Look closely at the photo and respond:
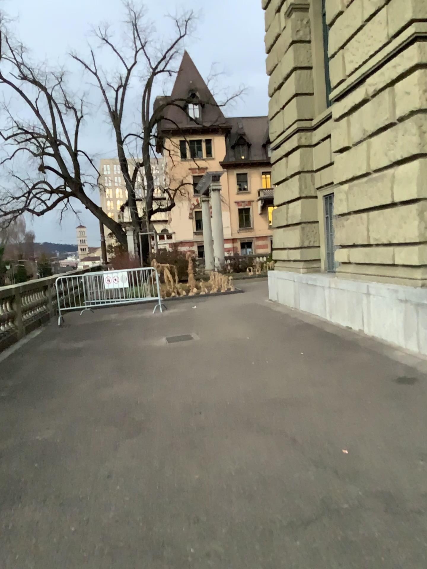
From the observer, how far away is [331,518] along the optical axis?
7.89 ft

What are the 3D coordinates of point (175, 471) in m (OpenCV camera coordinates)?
(-0.24, 1.26, 3.07)

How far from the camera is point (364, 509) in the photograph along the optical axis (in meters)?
2.46

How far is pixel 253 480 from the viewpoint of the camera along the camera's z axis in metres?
2.85

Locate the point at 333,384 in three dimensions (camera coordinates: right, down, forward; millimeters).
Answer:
(1151, 1011, 4477)

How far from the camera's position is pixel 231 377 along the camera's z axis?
4977mm

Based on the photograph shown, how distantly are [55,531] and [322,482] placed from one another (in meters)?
1.52

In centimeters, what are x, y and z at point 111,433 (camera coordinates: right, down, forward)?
(-82, 126, 381)

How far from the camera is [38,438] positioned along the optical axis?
12.7 feet

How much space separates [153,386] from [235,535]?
106 inches

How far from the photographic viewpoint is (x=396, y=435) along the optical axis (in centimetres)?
328

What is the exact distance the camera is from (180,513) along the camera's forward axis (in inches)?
102

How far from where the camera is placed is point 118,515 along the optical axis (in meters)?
2.64

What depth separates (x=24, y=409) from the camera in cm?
459

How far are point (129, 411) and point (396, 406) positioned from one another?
2.29 metres
